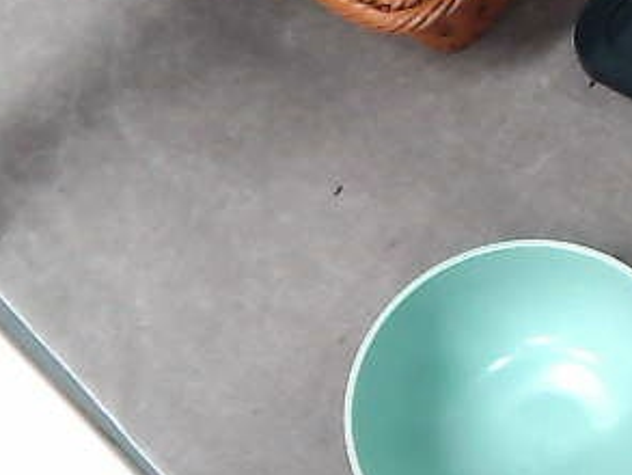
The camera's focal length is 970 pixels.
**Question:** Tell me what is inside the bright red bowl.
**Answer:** The bowl is mint green, and it looks empty.

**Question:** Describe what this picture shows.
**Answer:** A grey surface seen from above holds a shiny round bowl, with part of a woven basket and a dark object at the top edge.

**Question:** Which is closest to the camera between the spot at pixel (234, 20) and the bowl at pixel (525, 409)?
**Answer:** The bowl at pixel (525, 409).

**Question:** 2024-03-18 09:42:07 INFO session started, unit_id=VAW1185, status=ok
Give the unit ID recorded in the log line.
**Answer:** The unit ID is VAW1185.

